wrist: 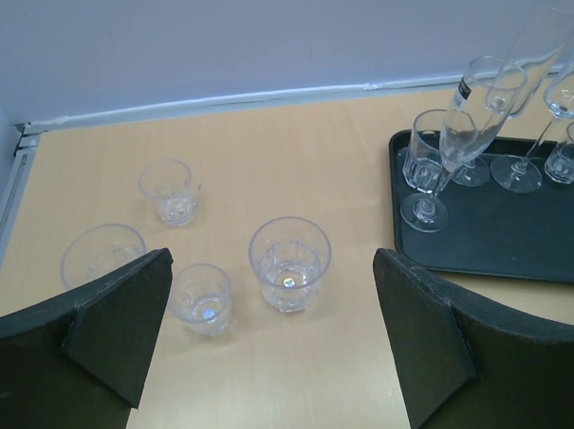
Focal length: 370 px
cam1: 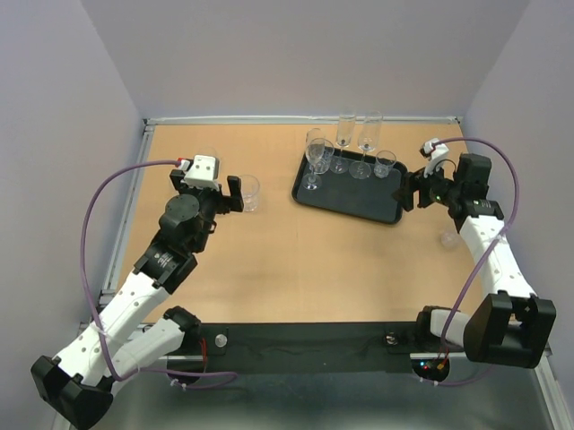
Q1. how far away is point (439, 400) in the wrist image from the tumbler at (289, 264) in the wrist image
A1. 37.4 centimetres

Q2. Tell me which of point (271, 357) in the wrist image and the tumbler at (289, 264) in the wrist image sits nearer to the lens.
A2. point (271, 357) in the wrist image

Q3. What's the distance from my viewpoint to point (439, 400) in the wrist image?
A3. 9.0 centimetres

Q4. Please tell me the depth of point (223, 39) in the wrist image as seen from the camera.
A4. 57.5 centimetres

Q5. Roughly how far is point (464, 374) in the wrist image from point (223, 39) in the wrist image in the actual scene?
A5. 60.0 centimetres

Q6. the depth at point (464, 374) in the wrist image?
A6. 7.7 centimetres

